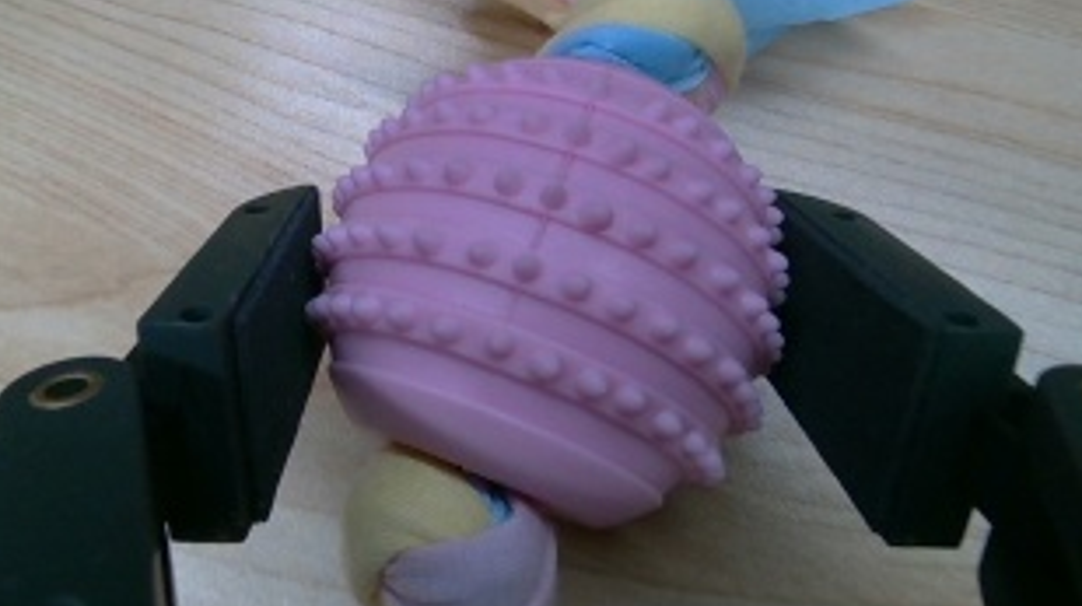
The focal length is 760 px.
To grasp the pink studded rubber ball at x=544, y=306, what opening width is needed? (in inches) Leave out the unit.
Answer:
1.9
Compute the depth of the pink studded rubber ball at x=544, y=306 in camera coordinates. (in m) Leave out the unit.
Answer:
0.067
